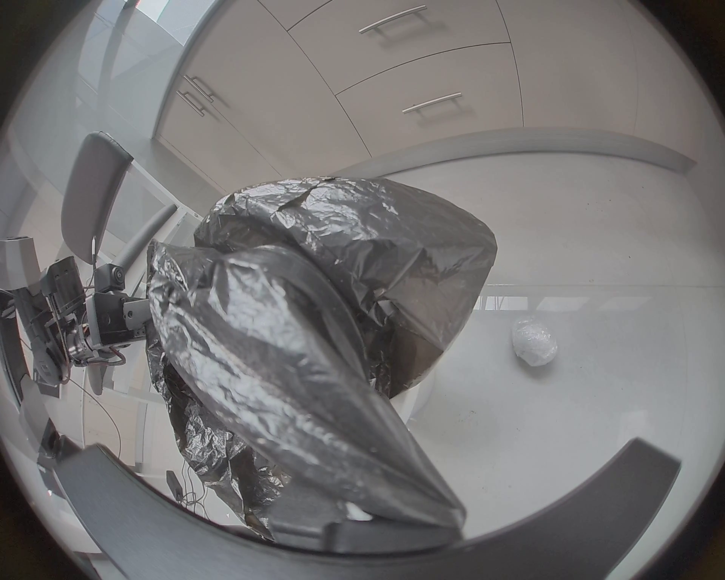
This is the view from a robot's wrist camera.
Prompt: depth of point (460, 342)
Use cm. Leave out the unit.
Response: 32.3

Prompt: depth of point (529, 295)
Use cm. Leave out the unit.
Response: 28.9

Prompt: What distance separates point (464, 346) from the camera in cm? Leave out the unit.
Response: 31.5

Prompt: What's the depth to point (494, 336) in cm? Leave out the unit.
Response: 29.6

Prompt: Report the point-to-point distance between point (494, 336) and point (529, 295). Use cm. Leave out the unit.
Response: 10.3

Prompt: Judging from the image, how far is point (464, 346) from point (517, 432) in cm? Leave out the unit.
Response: 17.0

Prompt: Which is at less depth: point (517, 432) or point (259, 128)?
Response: point (517, 432)

